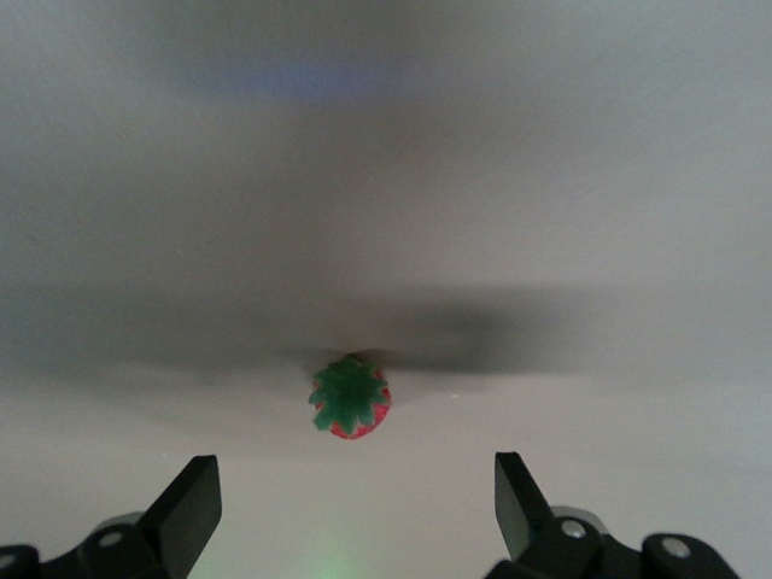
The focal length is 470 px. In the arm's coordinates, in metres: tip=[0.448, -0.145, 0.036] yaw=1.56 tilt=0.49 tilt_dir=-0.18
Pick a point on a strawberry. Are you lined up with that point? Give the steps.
Strawberry: at (350, 397)
Going straight down, the gripper lands at: (365, 410)
Offset right in the image ≈ -0.006 m
Offset up in the image ≈ 0.004 m
Image right, in the arm's axes = (cos(yaw), sin(yaw)) = (cos(1.56), sin(1.56)) = (0.011, 1.000)
Image up, in the arm's axes = (-sin(yaw), cos(yaw)) = (-1.000, 0.011)
Move = offset right · image right + offset up · image up = -0.006 · (0.011, 1.000) + 0.004 · (-1.000, 0.011) = (-0.004, -0.006) m
Goal = tip + move = (0.448, -0.145) + (-0.004, -0.006) = (0.444, -0.151) m
Distance to move = √((-0.004)² + (-0.006)²) = 0.007 m
Lined up (within 0.02 m)? 0.007 < 0.02, so yes
